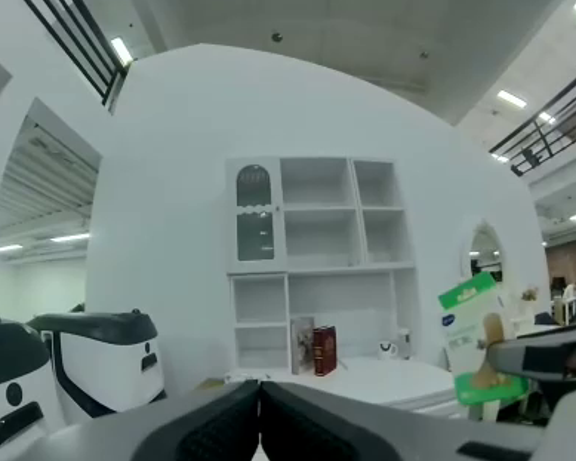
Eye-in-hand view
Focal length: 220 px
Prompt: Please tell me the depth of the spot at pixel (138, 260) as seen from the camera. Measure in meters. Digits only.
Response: 1.33

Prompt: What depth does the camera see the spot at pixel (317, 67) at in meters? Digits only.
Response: 1.98

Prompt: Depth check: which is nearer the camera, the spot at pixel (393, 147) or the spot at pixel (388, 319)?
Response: spot at pixel (388, 319)

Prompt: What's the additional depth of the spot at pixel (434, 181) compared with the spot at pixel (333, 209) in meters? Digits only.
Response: 0.36

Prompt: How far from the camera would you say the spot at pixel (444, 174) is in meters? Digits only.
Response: 1.66

